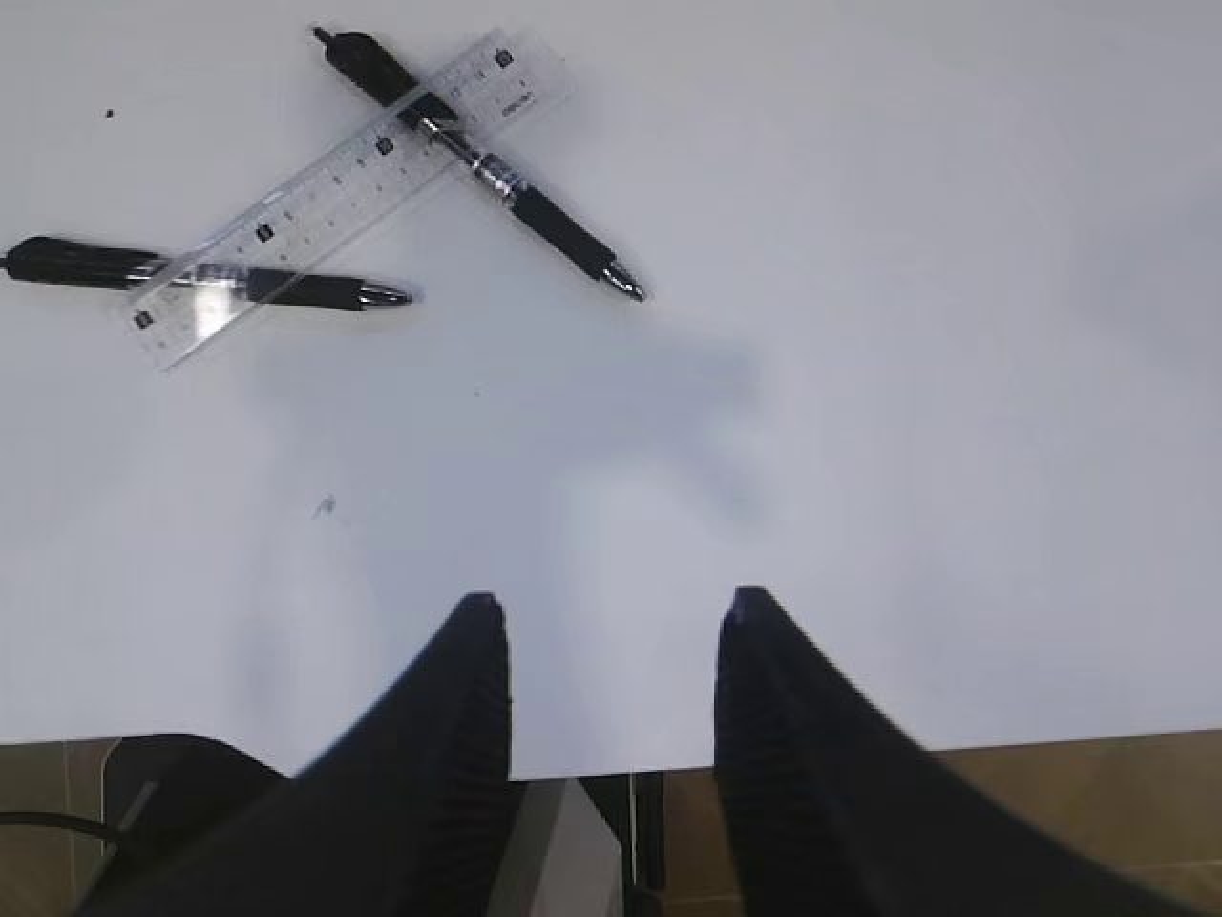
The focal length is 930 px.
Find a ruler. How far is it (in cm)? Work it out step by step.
Pixel: (506, 77)
Endpoints: (136, 335), (549, 49)
Size in the image = sqrt((549 - 136)^2 + (335 - 49)^2) = 502 px
True size ≈ 17.0 cm
Depth = focal length * true size / size in the image = 930 * 17.0 / 502 = 31.5 cm
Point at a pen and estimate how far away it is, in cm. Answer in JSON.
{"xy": [354, 52], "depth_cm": 31.9}
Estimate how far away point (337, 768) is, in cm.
7.8
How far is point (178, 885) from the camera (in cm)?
6.2
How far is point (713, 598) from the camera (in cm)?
31.4
